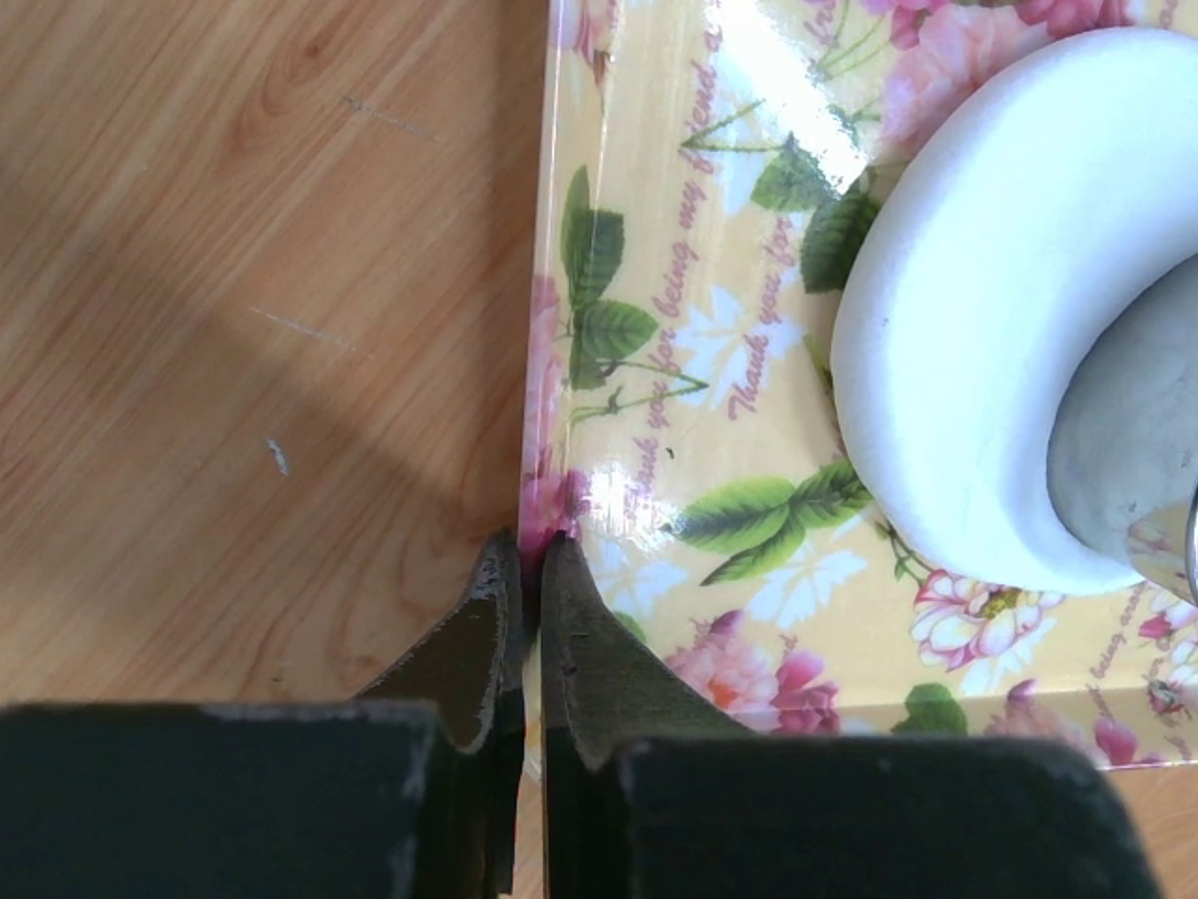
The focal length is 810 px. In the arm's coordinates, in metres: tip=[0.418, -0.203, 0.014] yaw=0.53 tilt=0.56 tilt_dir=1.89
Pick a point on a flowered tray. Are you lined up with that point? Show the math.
Flowered tray: at (671, 373)
Spot straight below the gripper: (533, 548)
Gap right in the picture ≈ 0.024 m
Gap up in the picture ≈ 0.032 m
Picture right, in the arm's axes = (cos(yaw), sin(yaw)) = (cos(0.53), sin(0.53)) = (0.863, 0.506)
Picture up, in the arm's axes = (-sin(yaw), cos(yaw)) = (-0.506, 0.863)
Move = gap right × picture right + gap up × picture up = 0.024 × (0.863, 0.506) + 0.032 × (-0.506, 0.863) = (0.005, 0.040) m
Goal = tip + move = (0.418, -0.203) + (0.005, 0.040) = (0.423, -0.163) m
Length of the move = √(0.005² + 0.040²) = 0.040 m
Lined up (within 0.02 m)? 0.040 ≥ 0.02, so no
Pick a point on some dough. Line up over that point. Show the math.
Dough: at (1006, 281)
Spot straight below the gripper: (533, 548)
Gap right in the picture ≈ 0.077 m
Gap up in the picture ≈ 0.050 m
Picture right, in the arm's axes = (cos(yaw), sin(yaw)) = (cos(0.53), sin(0.53)) = (0.863, 0.506)
Picture up, in the arm's axes = (-sin(yaw), cos(yaw)) = (-0.506, 0.863)
Move = gap right × picture right + gap up × picture up = 0.077 × (0.863, 0.506) + 0.050 × (-0.506, 0.863) = (0.041, 0.082) m
Goal = tip + move = (0.418, -0.203) + (0.041, 0.082) = (0.459, -0.121) m
Length of the move = √(0.041² + 0.082²) = 0.092 m
Lined up before the move (within 0.02 m)? 0.092 ≥ 0.02, so no
